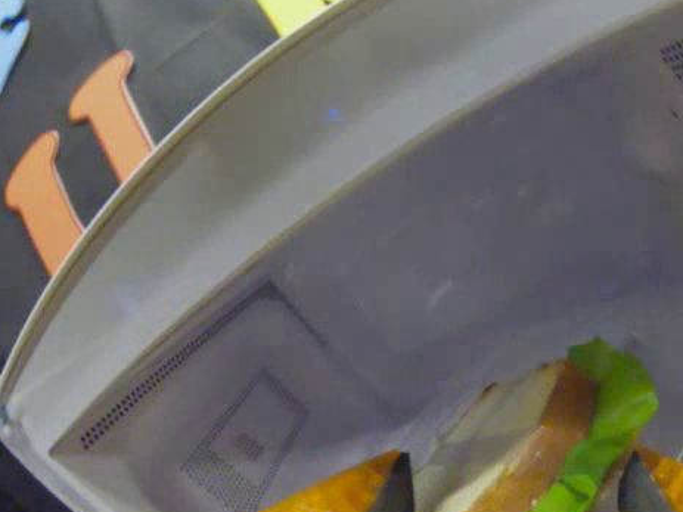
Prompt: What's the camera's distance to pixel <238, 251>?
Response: 9.9 centimetres.

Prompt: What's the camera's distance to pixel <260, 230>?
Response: 9.6 centimetres.

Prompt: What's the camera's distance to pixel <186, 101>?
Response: 56.5 centimetres.

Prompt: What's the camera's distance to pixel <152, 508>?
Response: 15.1 centimetres.

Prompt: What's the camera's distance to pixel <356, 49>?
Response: 7.7 centimetres.

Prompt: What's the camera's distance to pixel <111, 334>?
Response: 12.1 centimetres.

